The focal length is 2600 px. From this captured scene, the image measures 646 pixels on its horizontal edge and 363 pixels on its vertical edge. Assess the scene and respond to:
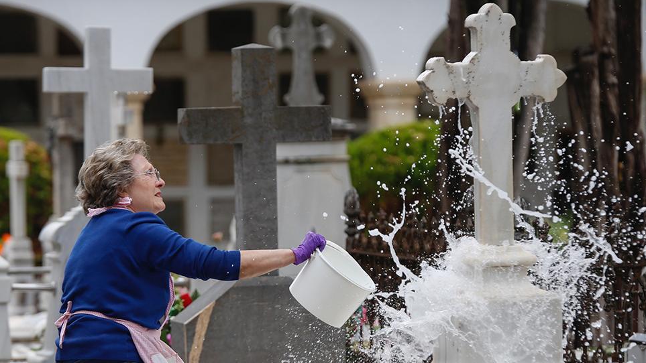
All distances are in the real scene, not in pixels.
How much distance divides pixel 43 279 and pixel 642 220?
20.0m

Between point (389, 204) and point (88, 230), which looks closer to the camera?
point (88, 230)

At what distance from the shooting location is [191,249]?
805cm

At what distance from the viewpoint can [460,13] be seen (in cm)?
1808

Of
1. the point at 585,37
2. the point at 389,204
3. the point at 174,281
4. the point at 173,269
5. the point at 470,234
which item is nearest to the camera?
the point at 173,269

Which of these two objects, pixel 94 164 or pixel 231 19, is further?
pixel 231 19

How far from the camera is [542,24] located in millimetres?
18887

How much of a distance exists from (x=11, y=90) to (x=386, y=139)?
70.5 feet

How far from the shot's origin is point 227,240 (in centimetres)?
4410

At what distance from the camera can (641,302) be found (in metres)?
11.5

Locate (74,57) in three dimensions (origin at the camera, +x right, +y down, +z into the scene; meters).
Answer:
(-5.30, -2.63, 55.35)

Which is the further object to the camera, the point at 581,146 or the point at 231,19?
the point at 231,19

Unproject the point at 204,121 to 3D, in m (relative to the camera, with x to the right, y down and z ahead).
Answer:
(-0.60, -0.30, 13.11)

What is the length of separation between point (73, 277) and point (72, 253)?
0.11 metres

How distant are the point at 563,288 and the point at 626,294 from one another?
299mm

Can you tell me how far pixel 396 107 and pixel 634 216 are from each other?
2995cm

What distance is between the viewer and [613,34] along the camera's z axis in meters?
19.5

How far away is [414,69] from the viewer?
46.1 m

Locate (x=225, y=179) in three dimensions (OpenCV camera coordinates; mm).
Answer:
(-2136, -37, 56701)

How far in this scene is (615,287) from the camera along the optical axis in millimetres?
11928

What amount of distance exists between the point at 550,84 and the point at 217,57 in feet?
152

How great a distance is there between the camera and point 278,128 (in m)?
13.3

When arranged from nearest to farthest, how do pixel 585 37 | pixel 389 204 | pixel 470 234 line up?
pixel 470 234 < pixel 389 204 < pixel 585 37
